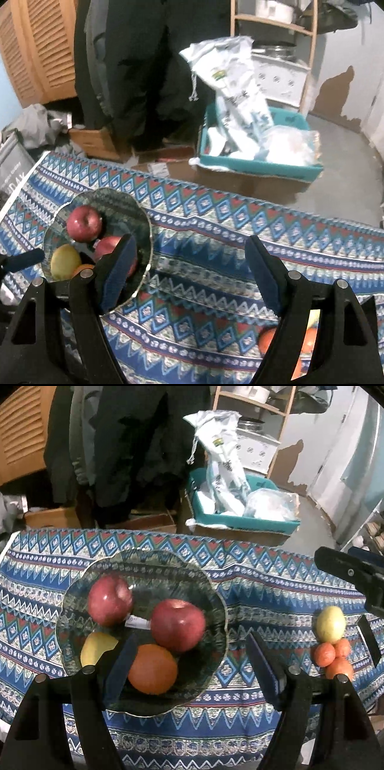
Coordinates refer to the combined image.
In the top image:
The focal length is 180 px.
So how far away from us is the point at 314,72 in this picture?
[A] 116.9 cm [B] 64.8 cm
B
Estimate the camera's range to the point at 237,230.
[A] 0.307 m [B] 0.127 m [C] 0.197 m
A
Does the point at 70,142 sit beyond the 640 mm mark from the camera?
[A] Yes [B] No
A
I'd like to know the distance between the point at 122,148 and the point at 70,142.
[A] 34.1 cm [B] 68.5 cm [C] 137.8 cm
A
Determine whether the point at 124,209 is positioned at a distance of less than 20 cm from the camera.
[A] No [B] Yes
A
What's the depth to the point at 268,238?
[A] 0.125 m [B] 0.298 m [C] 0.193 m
B
